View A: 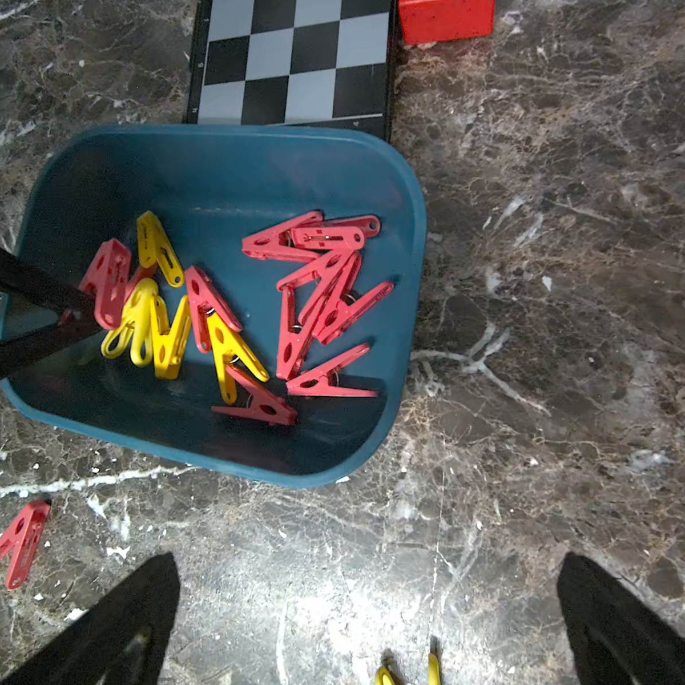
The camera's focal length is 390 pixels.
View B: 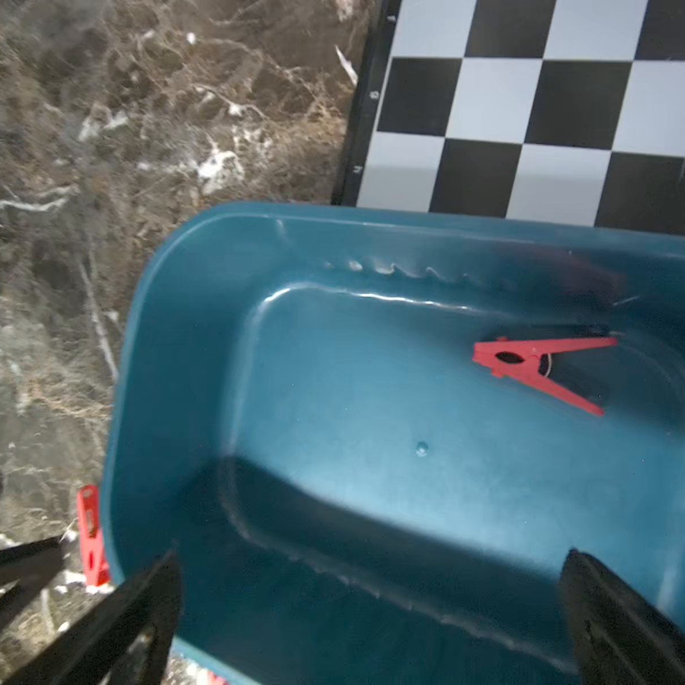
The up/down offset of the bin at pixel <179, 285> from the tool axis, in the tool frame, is 3 cm up.
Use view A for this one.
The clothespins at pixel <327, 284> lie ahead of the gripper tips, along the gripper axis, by 17 cm.
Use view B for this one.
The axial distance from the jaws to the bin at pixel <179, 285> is 11 cm.
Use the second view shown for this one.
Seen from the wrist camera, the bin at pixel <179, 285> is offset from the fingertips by 9 cm to the left.
